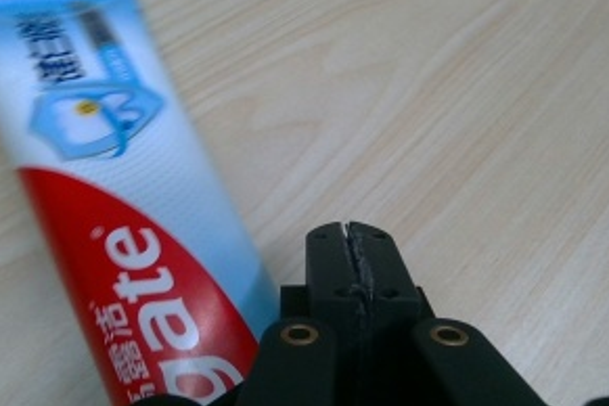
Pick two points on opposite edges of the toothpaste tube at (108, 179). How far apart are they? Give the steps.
Real span ≈ 4.8 cm
Opposite edges: (36, 212), (198, 138)
Apparent span = sqrt((198 - 36)^2 + (212 - 138)^2) = 178 px
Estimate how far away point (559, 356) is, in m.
0.129
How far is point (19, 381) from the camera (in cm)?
10.6
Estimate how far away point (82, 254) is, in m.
0.109
